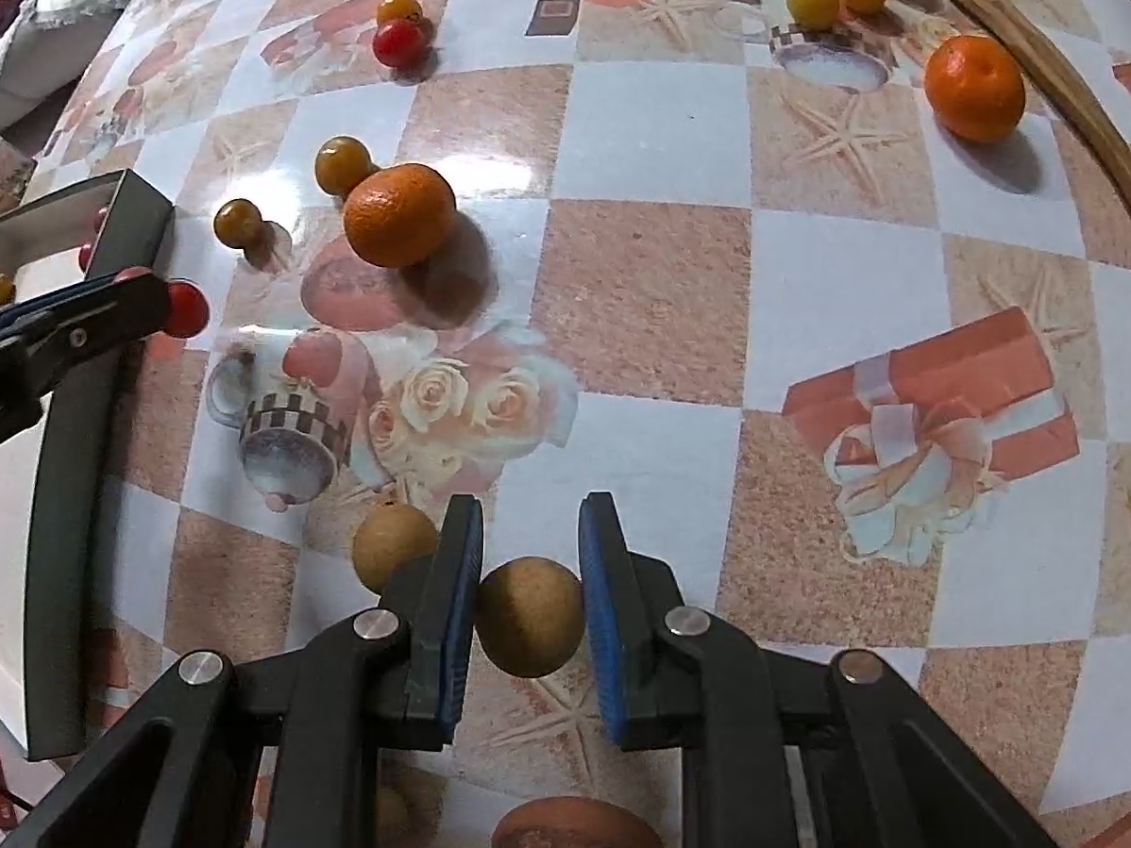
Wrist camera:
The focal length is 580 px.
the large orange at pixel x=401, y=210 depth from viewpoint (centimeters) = 17
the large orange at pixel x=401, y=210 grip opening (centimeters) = 4
